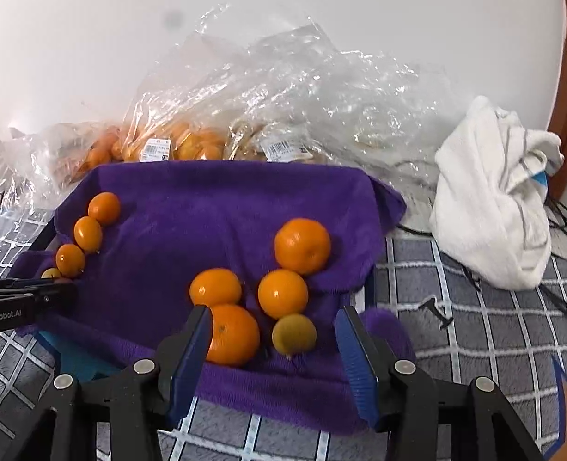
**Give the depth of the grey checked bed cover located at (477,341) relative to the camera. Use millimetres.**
166

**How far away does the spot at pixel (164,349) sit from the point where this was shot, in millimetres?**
82

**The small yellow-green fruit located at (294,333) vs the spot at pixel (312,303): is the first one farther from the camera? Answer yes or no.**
No.

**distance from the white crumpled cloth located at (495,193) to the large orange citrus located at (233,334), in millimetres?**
221

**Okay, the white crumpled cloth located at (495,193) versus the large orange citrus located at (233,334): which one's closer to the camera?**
large orange citrus

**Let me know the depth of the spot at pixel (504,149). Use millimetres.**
192

